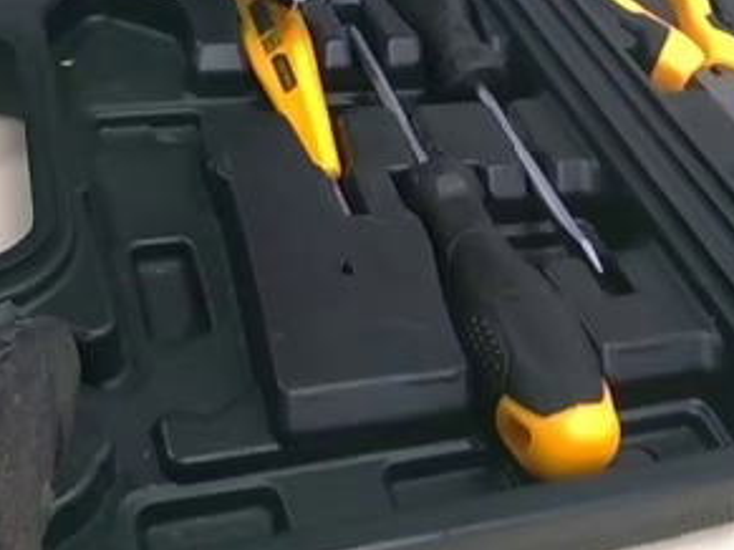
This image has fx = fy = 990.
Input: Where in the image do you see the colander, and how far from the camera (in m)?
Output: not in frame
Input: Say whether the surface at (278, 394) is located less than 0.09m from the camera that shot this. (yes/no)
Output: no
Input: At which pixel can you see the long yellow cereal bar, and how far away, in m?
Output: no long yellow cereal bar in this image
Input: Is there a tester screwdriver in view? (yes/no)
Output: yes
